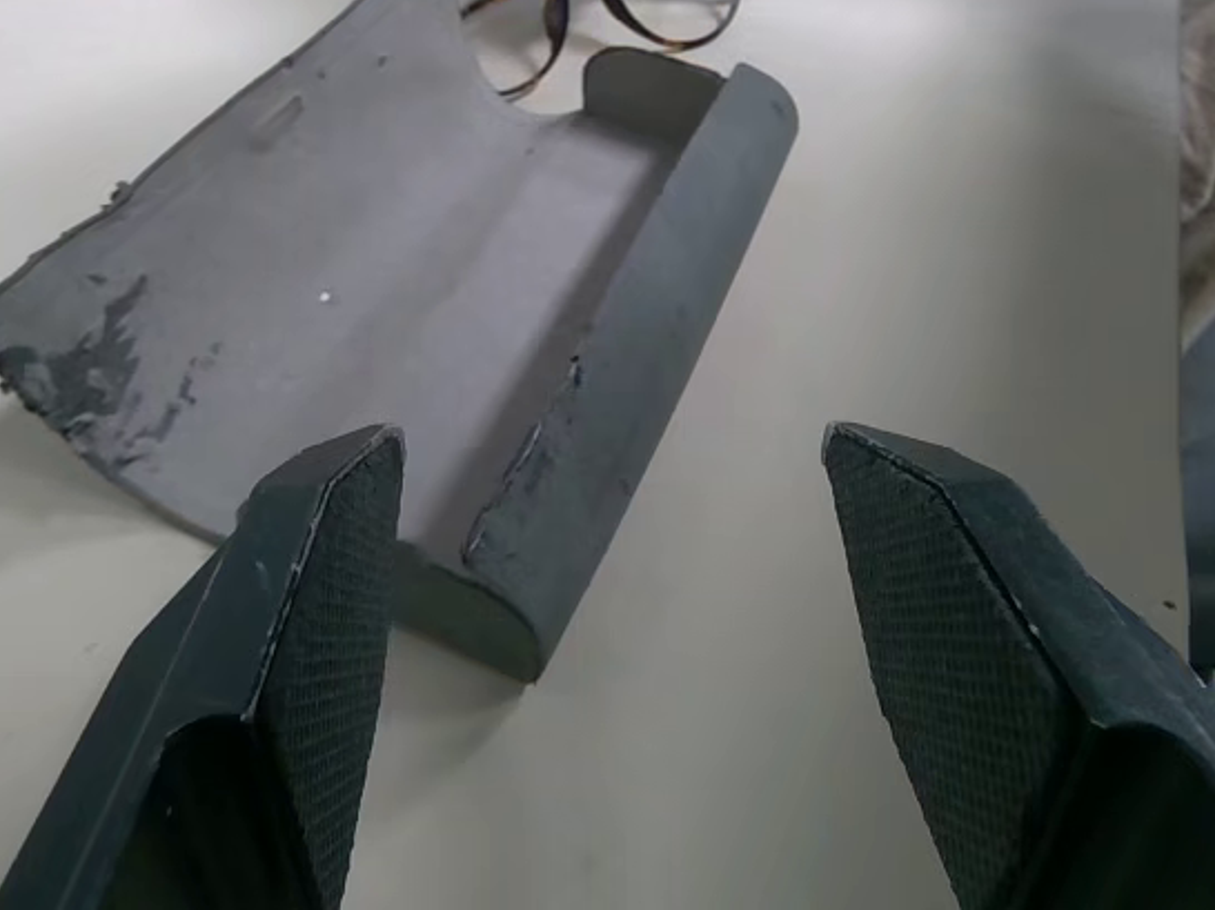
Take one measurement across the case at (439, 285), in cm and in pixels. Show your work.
Real size ≈ 11.0 cm
Edges: (159, 159), (680, 393)
Size in pixels = √((680 - 159)² + (393 - 159)²) = 571 px
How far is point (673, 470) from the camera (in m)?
0.171
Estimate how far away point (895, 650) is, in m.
0.085
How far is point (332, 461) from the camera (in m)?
0.090
